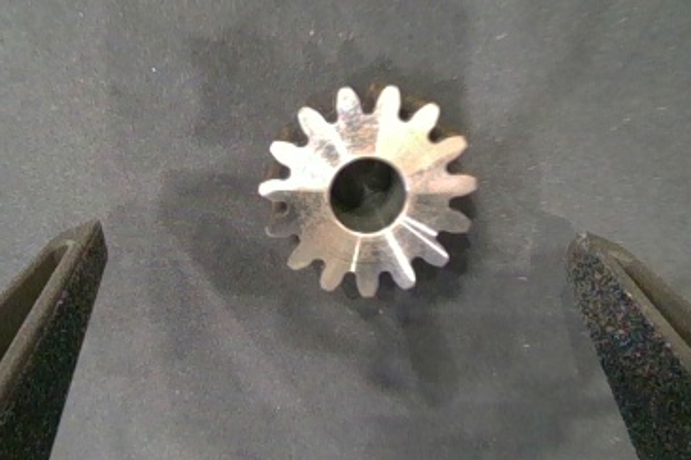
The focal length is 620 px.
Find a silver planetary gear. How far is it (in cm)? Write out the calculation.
Pixel: (363, 197)
Edges: (344, 90), (387, 269)
Size in pixels = √((387 − 344)² + (269 − 90)²) = 184 px
True size ≈ 3.8 cm
Distance = focal length × true size / size in pixels = 620 × 3.8 / 184 = 12.8 cm
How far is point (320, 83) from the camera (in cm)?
13.7
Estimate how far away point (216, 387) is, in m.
0.16
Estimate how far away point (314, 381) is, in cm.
16.0
